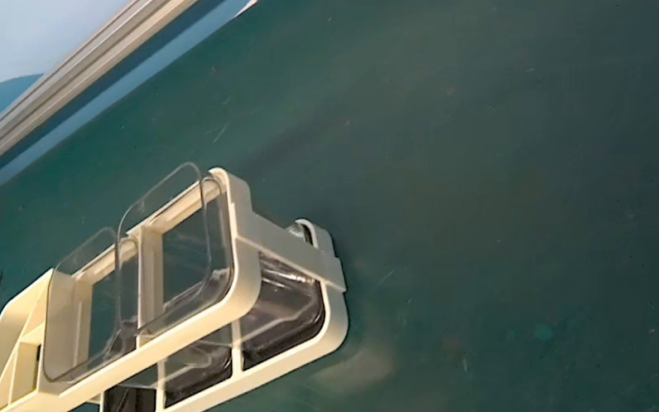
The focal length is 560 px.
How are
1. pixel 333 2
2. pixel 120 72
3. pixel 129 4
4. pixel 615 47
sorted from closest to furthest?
pixel 615 47, pixel 333 2, pixel 129 4, pixel 120 72

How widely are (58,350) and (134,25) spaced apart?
31.4cm

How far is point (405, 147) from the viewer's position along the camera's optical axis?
372 mm

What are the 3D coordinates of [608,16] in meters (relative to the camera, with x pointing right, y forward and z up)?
(0.147, 0.324, 0.096)

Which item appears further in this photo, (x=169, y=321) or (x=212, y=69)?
(x=212, y=69)

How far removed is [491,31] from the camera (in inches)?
14.38

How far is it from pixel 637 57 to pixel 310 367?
23.8cm

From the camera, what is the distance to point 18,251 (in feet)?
2.217

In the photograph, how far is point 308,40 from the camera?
471mm

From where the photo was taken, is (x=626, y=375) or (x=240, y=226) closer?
(x=626, y=375)

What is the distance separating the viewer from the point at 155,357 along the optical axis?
0.312m

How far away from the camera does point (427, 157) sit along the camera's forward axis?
35.9 cm

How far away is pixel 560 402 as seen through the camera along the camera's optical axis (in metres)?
0.271

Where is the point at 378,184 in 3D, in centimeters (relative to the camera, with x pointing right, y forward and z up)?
(2.9, 37.4, 1.4)

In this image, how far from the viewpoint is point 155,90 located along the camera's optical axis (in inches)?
23.91

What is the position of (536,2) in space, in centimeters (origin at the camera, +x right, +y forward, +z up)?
(12.1, 35.4, 11.5)

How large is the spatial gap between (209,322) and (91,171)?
1.373 feet

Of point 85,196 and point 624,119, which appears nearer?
point 624,119

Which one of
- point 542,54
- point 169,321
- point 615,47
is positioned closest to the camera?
point 169,321

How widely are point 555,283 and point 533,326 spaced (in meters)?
0.022

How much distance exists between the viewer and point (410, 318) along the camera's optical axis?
32.7 cm

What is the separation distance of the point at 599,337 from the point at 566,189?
0.070m

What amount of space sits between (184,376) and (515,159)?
0.821 feet
